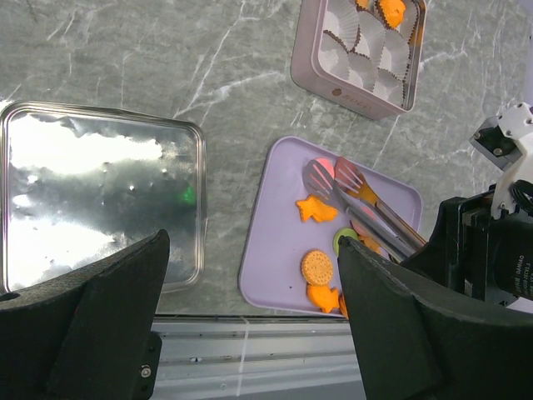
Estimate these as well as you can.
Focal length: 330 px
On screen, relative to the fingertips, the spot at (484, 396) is lower.
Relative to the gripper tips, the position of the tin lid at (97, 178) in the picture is higher.
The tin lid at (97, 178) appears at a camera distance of 322 millimetres.
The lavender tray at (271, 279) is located 283 millimetres from the end effector's fingertips.
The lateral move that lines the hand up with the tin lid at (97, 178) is 163 millimetres left.
